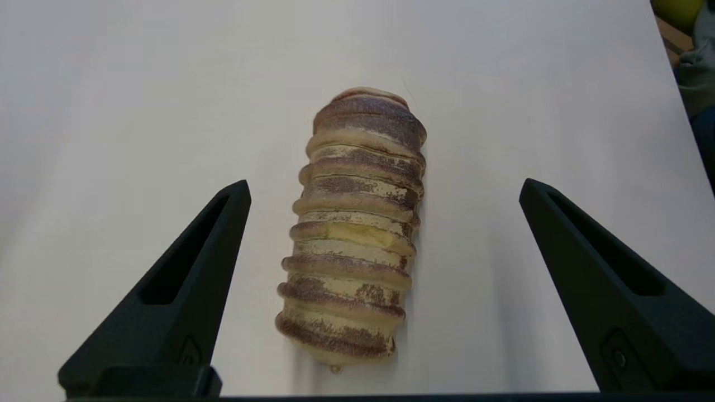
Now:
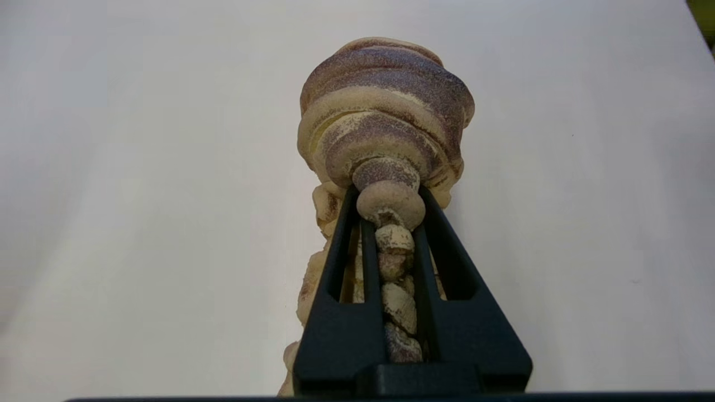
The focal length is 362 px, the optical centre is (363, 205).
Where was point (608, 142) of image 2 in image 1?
[556, 123]
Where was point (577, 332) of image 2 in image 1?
[514, 301]
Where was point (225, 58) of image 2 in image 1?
[183, 28]
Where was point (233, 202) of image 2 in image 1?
[190, 177]
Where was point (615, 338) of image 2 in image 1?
[548, 305]
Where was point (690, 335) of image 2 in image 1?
hidden
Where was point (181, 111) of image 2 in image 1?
[136, 82]
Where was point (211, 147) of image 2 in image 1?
[167, 120]
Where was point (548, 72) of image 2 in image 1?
[506, 52]
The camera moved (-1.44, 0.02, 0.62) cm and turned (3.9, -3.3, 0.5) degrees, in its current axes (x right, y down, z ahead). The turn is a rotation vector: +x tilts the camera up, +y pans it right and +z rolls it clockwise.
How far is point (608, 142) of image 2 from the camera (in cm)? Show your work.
In image 1: (556, 123)
Lens distortion: small
Corrected for the turn = (556, 123) rotated by (-3.9, 3.3, -0.5) degrees = (580, 144)
Parallax in x = 580 - 608 = -28 px
Pixels from centre = 580 - 363 = 217 px
Depth = (focal length * move right - pixels from centre * move ahead) / parallax = (362 * (-1.44) - 217 * 0.62) / (-28) = (-521.28 - 134.54) / (-28) = -655.82 / (-28) = 23.4 cm
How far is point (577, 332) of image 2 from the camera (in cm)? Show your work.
In image 1: (514, 301)
Lens distortion: small
Corrected for the turn = (514, 301) rotated by (-3.9, 3.3, -0.5) degrees = (544, 329)
Parallax in x = 544 - 577 = -33 px
Pixels from centre = 544 - 363 = 181 px
Depth = (focal length * move right - pixels from centre * move ahead) / parallax = (362 * (-1.44) - 181 * 0.62) / (-33) = (-521.28 - 112.22) / (-33) = -633.5 / (-33) = 19.2 cm
